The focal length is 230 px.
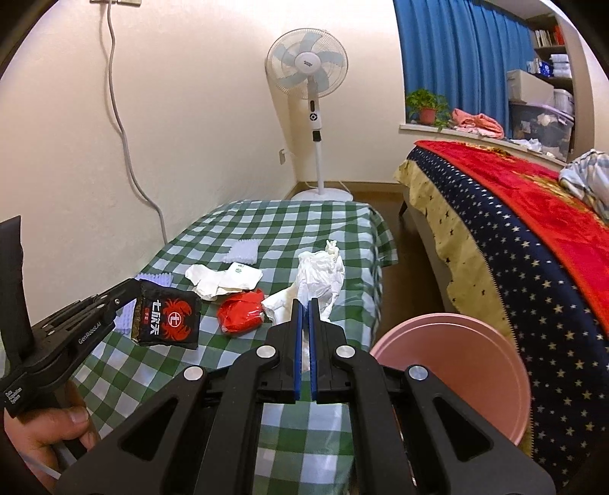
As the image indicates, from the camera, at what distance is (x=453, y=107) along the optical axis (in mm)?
1503

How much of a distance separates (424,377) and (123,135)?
0.572 m

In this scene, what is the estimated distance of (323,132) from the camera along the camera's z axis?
142.1 cm

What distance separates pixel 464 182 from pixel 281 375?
0.586m

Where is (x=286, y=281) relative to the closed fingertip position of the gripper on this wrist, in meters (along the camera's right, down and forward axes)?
(-0.030, 0.014, 0.249)

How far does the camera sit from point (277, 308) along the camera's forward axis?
0.139 metres

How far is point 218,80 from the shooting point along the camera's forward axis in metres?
0.623

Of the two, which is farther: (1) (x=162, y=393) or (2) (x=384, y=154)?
(2) (x=384, y=154)

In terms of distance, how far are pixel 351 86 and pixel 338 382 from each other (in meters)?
1.612

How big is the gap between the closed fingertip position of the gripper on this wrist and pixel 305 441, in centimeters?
14.9

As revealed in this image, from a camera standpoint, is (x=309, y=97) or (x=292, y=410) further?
(x=309, y=97)

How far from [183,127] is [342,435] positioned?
727mm

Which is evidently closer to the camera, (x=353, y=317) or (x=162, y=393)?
(x=162, y=393)

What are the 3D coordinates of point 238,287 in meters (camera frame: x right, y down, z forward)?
(-0.101, 0.057, 0.350)

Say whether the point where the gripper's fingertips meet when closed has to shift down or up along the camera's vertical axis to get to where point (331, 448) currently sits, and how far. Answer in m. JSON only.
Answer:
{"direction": "down", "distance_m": 0.147}

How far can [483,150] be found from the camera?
72.3cm

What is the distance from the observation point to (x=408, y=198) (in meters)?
1.043

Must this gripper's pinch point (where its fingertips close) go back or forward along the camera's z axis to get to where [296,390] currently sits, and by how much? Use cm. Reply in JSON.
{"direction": "back", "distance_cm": 6.3}

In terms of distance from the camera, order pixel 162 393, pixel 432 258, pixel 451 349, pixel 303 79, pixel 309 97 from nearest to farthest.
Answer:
1. pixel 162 393
2. pixel 451 349
3. pixel 432 258
4. pixel 303 79
5. pixel 309 97

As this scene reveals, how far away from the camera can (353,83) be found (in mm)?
1198

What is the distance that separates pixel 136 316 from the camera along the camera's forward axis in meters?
0.177

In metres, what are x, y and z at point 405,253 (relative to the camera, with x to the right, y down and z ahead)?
(0.470, 0.014, 1.010)

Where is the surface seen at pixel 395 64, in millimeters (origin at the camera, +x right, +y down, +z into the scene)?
(586, -1194, 1065)

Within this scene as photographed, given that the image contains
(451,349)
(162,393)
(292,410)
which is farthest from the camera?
(451,349)

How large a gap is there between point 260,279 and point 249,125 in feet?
2.664

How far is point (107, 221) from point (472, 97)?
2625 mm

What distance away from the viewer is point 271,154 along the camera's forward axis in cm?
117.2
